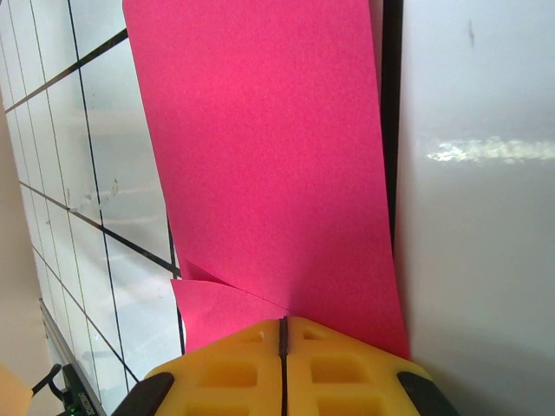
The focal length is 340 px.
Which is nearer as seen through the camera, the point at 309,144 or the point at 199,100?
the point at 309,144

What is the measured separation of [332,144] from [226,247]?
0.180 feet

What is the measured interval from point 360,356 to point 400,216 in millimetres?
30

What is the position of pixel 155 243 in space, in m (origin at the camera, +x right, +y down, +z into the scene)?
(-0.057, 0.015, 0.159)

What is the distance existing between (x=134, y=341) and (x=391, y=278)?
0.644 feet

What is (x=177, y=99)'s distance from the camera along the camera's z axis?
0.379 feet

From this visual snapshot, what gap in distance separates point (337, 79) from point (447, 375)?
6.2cm

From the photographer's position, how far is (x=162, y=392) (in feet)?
0.192

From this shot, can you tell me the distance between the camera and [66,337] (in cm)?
43.6

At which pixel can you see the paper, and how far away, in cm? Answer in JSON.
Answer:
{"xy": [269, 156], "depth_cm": 8.8}

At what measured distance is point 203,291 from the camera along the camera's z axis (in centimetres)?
12.9

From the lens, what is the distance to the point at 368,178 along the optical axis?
0.069m

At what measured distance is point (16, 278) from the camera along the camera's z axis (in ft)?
1.805

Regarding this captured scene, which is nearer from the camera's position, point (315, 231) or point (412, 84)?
point (412, 84)

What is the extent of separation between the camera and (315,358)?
0.228 ft

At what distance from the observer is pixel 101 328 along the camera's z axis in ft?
0.905

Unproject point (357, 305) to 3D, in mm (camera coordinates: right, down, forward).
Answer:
(18, 21, 77)

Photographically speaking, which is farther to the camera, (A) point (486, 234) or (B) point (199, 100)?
(B) point (199, 100)
